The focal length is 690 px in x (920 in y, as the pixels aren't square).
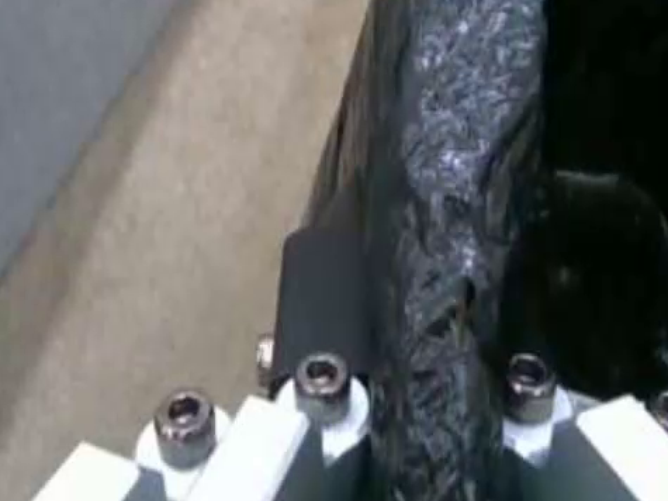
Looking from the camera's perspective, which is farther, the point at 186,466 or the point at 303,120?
the point at 303,120

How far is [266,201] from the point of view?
1.810 ft

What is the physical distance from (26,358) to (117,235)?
95 mm

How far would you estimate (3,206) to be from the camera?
50.4 centimetres

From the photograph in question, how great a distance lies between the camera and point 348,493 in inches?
3.90

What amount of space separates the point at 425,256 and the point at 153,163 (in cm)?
50.4

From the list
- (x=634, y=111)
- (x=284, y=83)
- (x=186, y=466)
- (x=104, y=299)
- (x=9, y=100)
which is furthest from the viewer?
(x=284, y=83)

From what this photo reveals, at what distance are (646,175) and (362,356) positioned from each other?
166 millimetres

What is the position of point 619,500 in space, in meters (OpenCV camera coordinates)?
(0.032, 0.021, 0.079)

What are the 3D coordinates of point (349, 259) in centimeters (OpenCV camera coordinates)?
(0.3, 0.1, 11.4)

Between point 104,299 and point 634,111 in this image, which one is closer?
point 634,111

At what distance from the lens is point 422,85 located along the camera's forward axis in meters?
0.103

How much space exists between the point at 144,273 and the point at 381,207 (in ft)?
1.492

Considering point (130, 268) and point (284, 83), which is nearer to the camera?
point (130, 268)

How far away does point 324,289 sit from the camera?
111mm

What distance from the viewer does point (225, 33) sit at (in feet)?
2.042

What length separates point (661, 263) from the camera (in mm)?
242

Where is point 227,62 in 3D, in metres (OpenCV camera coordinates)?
(-0.095, -0.126, 0.609)

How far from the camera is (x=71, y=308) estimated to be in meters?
0.522

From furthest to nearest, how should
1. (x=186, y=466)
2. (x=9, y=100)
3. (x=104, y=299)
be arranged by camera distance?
(x=104, y=299)
(x=9, y=100)
(x=186, y=466)

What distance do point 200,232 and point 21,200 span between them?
136mm

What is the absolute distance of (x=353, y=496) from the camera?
3.93 inches

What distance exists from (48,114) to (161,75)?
118 mm
